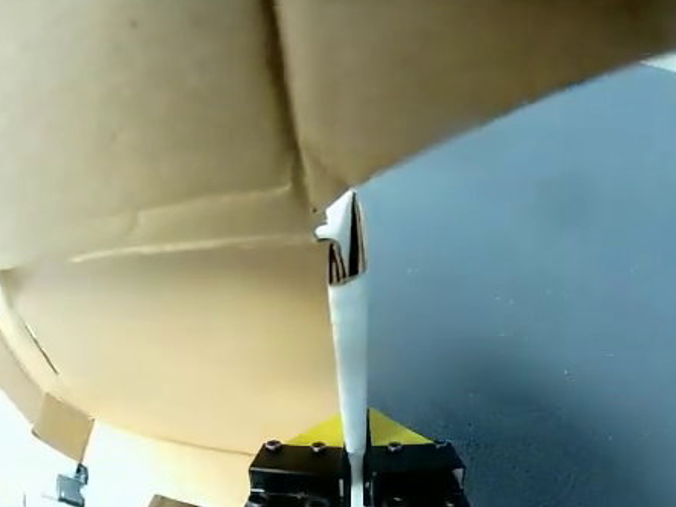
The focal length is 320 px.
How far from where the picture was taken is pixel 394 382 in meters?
0.20

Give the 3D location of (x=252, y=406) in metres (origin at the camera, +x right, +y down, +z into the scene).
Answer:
(-0.038, 0.064, 0.122)

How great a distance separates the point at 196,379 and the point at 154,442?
0.256ft

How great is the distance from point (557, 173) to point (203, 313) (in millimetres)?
259

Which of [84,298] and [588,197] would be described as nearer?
[84,298]

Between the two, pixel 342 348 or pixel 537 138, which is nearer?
pixel 342 348

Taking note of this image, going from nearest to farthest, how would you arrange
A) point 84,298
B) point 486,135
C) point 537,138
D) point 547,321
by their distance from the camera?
point 84,298, point 547,321, point 537,138, point 486,135

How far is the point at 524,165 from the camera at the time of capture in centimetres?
23.4

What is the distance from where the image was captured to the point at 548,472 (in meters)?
0.11

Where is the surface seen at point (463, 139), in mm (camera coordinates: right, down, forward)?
(125, -121, 300)

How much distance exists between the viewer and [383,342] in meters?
0.22

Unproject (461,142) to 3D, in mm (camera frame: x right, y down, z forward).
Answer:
(123, -117, 299)

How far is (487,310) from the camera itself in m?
0.19

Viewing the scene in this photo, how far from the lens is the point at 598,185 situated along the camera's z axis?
178 mm

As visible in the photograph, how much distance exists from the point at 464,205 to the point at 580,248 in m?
0.10

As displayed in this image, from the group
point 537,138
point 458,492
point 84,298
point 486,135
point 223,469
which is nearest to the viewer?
point 458,492

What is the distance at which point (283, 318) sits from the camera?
0.10 m

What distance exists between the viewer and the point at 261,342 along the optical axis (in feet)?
0.34

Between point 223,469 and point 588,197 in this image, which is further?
point 588,197

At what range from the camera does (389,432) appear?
86 mm

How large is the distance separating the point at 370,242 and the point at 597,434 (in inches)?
9.28

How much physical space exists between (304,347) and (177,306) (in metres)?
0.05

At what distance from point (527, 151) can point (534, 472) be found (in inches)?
9.79
